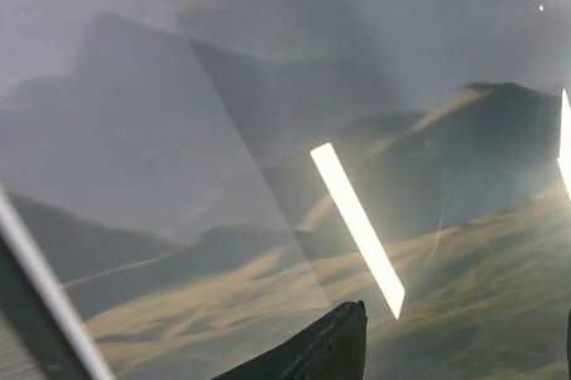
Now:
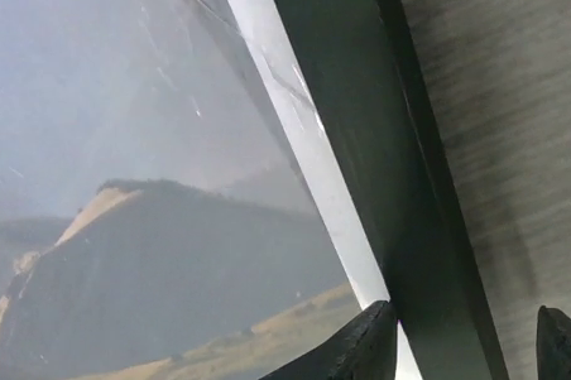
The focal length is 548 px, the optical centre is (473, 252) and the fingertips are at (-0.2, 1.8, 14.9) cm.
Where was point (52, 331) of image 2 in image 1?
[376, 205]
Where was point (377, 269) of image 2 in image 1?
out of view
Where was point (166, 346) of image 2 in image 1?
[458, 216]
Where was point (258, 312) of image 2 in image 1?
[542, 183]
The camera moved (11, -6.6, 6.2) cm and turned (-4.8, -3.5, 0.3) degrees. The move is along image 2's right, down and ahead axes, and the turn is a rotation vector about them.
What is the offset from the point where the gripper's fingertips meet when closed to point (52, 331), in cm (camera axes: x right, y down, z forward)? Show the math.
In image 1: (376, 205)
Lens distortion: small
Without the rotation = (376, 205) rotated by (4.8, 3.5, -0.3) degrees = (409, 159)
Parallax in x = 409 − 52 = 357 px
Pixels from centre = 409 − 473 = -64 px
Depth = (focal length × move right − pixels from centre × move ahead) ÷ parallax = (548 × 11 − (-64) × 6.2) ÷ 357 = (6028 − (-396.8)) ÷ 357 = 6424.8 ÷ 357 = 18.0 cm
Right of the camera ≈ -14.0 cm
Down from the camera ≈ 2.6 cm
From the fingertips = (right, down, depth) − fingertips = (-14.0, 2.6, 18.0) − (-0.2, 1.8, 14.9) = (-13.8, 0.8, 3.1) cm
Is that point where the fingertips would close? no
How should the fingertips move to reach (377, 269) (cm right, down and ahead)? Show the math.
In image 1: out of view, so can't triangulate
Depth by eye ≈ 14.8 cm
Right of the camera = (x − centre x) × depth ÷ focal length = (377 − 473) × 14.8 ÷ 548 = -2.6 cm
Down from the camera = (y − centre y) × depth ÷ focal length = (269 − 252) × 14.8 ÷ 548 = 0.5 cm
From the fingertips = (right, down, depth) − fingertips = (-2.6, 0.5, 14.8) − (-0.2, 1.8, 14.9) = (-2.4, -1.3, -0.1) cm
Is that point where the fingertips would close? maybe
